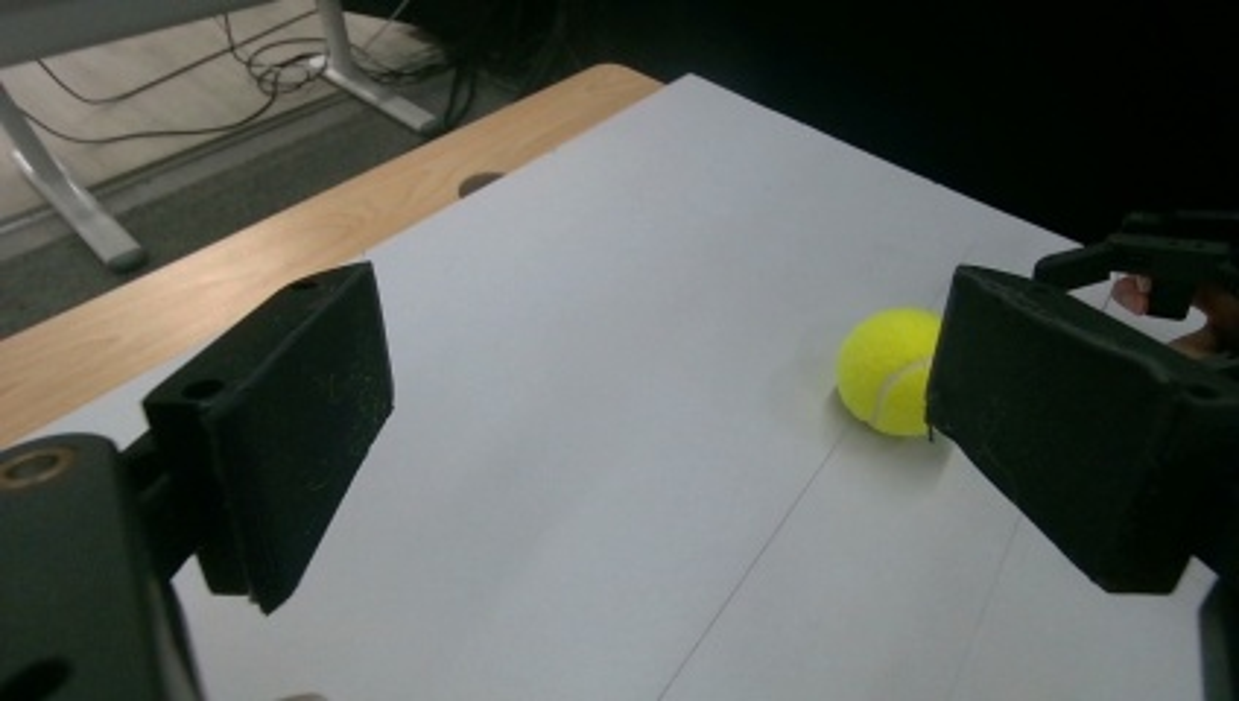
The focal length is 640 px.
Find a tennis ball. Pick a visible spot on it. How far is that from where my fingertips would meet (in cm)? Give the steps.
Where the fingertips would meet: at (646, 323), depth ~ 10.8 cm
Tennis ball: at (889, 346), depth ~ 31.0 cm
Forward = object depth - fingertip depth = 31.0 - 10.8 = 20.2 cm
Right of the fingertips ~ 12.8 cm
Down from the fingertips ~ 0.2 cm
Total distance = sqrt(forward**2 + right**2 + down**2) = sqrt(20.2**2 + 12.8**2 + 0.2**2) = 23.9 cm
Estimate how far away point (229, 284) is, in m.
0.407
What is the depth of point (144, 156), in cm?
157.6
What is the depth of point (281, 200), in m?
1.507
